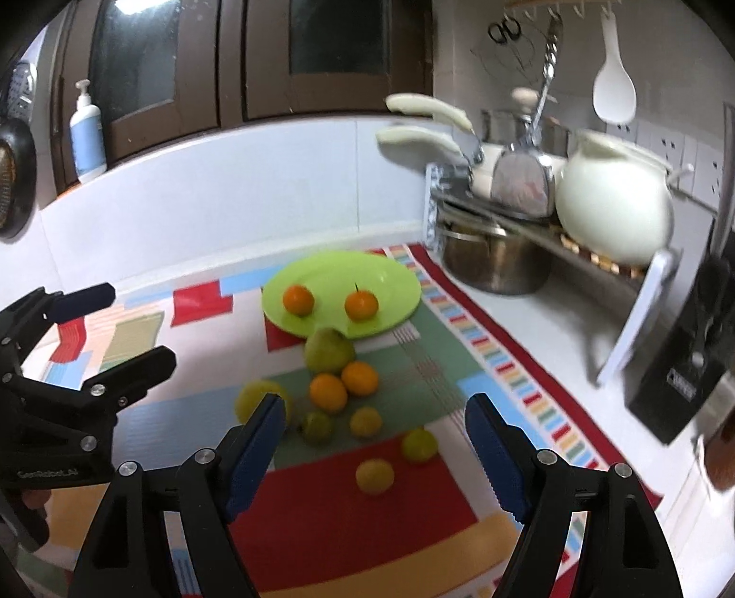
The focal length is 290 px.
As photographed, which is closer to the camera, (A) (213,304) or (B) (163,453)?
(B) (163,453)

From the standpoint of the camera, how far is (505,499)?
0.207ft

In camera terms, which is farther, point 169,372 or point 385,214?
point 385,214

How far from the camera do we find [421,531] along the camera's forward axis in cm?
15.8

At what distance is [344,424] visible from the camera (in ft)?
0.799

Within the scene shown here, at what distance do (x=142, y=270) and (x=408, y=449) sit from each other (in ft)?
1.599

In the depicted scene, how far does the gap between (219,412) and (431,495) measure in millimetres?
210

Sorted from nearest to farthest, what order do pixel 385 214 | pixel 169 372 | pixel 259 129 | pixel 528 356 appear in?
pixel 169 372 < pixel 528 356 < pixel 259 129 < pixel 385 214

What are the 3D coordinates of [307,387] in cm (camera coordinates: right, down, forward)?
(-6.1, 8.8, 28.1)

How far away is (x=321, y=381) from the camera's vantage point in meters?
0.251

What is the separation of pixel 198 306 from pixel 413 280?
0.333 m

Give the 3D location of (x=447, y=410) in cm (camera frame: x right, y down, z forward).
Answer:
(7.4, 10.3, 25.2)

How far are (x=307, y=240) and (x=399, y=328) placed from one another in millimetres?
231

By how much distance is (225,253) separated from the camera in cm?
44.4

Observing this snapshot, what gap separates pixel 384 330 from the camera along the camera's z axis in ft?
1.160

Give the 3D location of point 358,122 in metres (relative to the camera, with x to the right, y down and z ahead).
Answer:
(-0.017, -0.285, 0.413)

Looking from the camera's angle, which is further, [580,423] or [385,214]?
[385,214]

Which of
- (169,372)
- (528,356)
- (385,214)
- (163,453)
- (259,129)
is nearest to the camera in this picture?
(169,372)

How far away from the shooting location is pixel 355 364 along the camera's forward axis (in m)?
0.269

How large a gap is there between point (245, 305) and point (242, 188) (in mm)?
181

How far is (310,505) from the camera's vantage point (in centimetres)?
17.7

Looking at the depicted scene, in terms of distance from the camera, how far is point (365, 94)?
44.3 centimetres

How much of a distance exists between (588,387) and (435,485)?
0.218 meters
